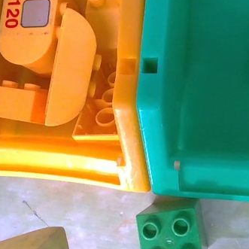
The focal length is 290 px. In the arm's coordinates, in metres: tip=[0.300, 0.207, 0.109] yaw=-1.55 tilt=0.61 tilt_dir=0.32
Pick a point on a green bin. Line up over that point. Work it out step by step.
Green bin: at (222, 93)
Going straight down, the gripper lands at: (192, 210)
Error right in the image ~ 0.017 m
Error up in the image ~ 0.068 m
Image right, in the arm's axes = (cos(yaw), sin(yaw)) = (cos(-1.55), sin(-1.55)) = (0.021, -1.000)
Image up, in the arm's axes = (-sin(yaw), cos(yaw)) = (1.000, 0.021)
Move = error right * image right + error up * image up = 0.017 * (0.021, -1.000) + 0.068 * (1.000, 0.021) = (0.068, -0.016) m
Target = tip + move = (0.300, 0.207) + (0.068, -0.016) = (0.368, 0.191) m
Distance to move = sqrt(0.068**2 + (-0.016)**2) = 0.070 m
Lined up already (within 0.02 m)? 0.070 >= 0.02, so no
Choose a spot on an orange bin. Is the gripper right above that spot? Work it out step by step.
Orange bin: at (57, 157)
Going straight down, the gripper lands at: (192, 210)
Error right in the image ~ -0.073 m
Error up in the image ~ 0.029 m
Image right, in the arm's axes = (cos(yaw), sin(yaw)) = (cos(-1.55), sin(-1.55)) = (0.021, -1.000)
Image up, in the arm's axes = (-sin(yaw), cos(yaw)) = (1.000, 0.021)
Move = error right * image right + error up * image up = -0.073 * (0.021, -1.000) + 0.029 * (1.000, 0.021) = (0.027, 0.074) m
Target = tip + move = (0.300, 0.207) + (0.027, 0.074) = (0.327, 0.281) m
Distance to move = sqrt(0.027**2 + 0.074**2) = 0.079 m
Lined up (within 0.02 m)? 0.079 >= 0.02, so no
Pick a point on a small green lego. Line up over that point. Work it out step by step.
Small green lego: at (171, 236)
Going straight down, the gripper lands at: (192, 210)
Error right in the image ~ -0.012 m
Error up in the image ~ -0.013 m
Image right, in the arm's axes = (cos(yaw), sin(yaw)) = (cos(-1.55), sin(-1.55)) = (0.021, -1.000)
Image up, in the arm's axes = (-sin(yaw), cos(yaw)) = (1.000, 0.021)
Move = error right * image right + error up * image up = -0.012 * (0.021, -1.000) + (-0.013) * (1.000, 0.021) = (-0.013, 0.012) m
Target = tip + move = (0.300, 0.207) + (-0.013, 0.012) = (0.287, 0.219) m
Distance to move = sqrt((-0.013)**2 + 0.012**2) = 0.018 m
Lined up already (within 0.02 m)? 0.018 < 0.02, so yes
